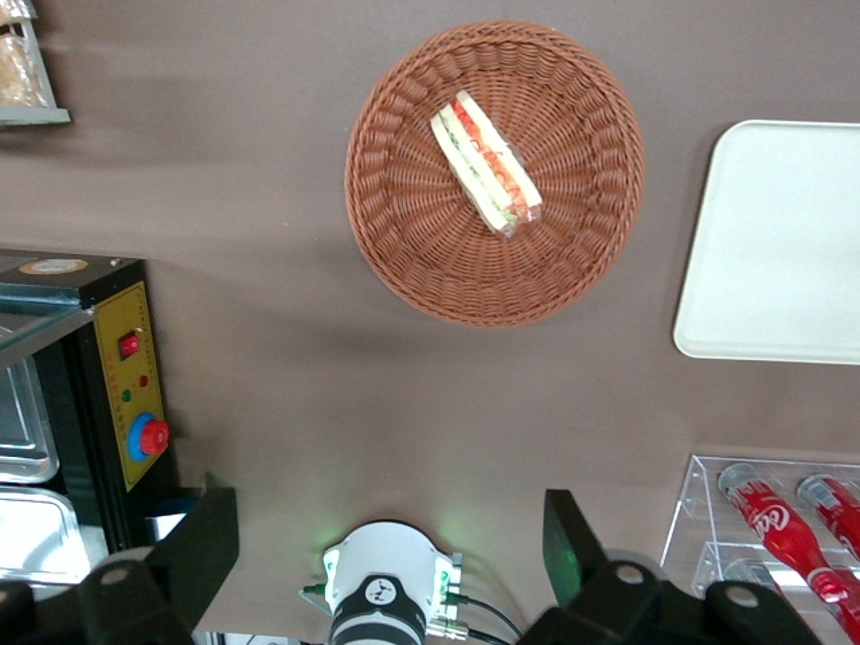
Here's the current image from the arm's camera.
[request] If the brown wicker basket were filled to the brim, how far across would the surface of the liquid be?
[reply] Approx. 27.3 cm.
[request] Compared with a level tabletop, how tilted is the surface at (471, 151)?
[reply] Approx. 45 deg.
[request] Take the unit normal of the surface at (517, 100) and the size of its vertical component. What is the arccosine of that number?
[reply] Approx. 4 deg.
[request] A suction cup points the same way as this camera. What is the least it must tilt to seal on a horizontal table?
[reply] Approx. 21 deg.
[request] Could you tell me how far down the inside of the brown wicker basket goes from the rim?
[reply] Approx. 4.6 cm.
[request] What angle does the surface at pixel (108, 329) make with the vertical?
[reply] Approx. 1 deg.
